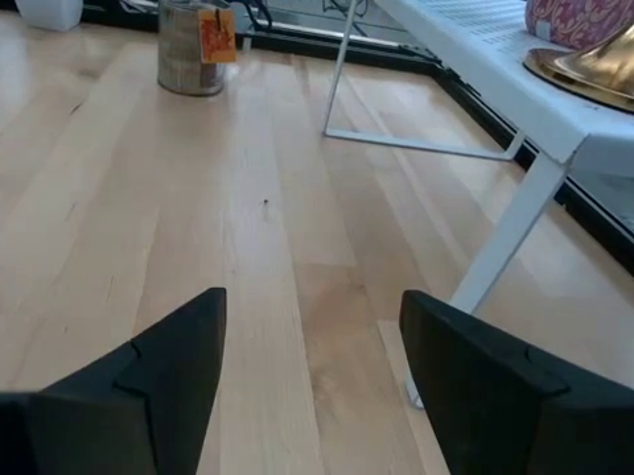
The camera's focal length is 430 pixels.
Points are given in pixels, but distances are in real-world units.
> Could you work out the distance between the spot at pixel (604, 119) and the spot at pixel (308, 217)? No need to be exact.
0.21 m
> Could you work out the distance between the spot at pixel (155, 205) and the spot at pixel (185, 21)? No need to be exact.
0.22 m
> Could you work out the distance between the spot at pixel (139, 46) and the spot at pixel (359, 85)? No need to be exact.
0.30 m
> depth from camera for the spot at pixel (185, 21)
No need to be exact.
0.42 m
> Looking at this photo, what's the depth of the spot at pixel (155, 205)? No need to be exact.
0.30 m
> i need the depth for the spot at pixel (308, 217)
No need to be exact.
0.33 m
